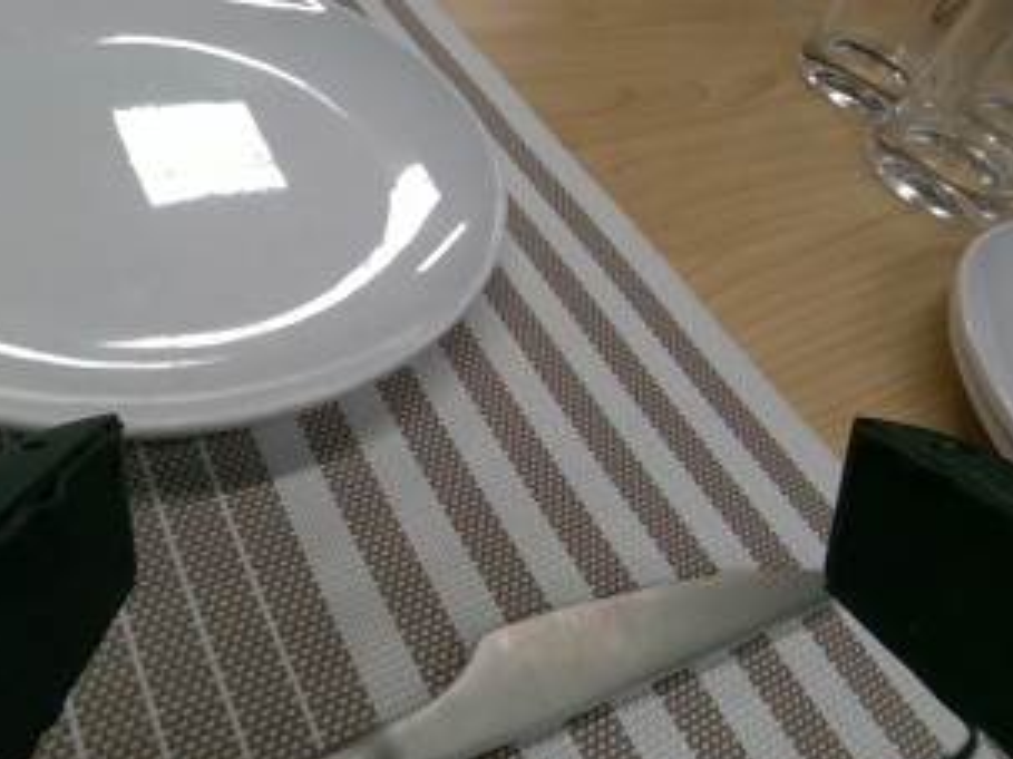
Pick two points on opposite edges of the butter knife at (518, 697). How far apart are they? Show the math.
Physical size ≈ 2.1 cm
Edges: (489, 633), (536, 736)
Size in pixels = √((536 − 489)² + (736 − 633)²) = 113 px
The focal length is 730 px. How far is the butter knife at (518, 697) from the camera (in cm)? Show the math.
Depth = focal length × physical size ÷ size in pixels = 730 × 2.1 ÷ 113 = 13.6 cm
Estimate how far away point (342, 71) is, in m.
0.251
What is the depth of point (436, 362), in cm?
19.5
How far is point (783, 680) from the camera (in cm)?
16.2
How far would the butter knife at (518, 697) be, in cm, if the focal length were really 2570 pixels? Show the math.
Depth = focal length × physical size ÷ size in pixels = 2570 × 2.1 ÷ 113 = 47.8 cm
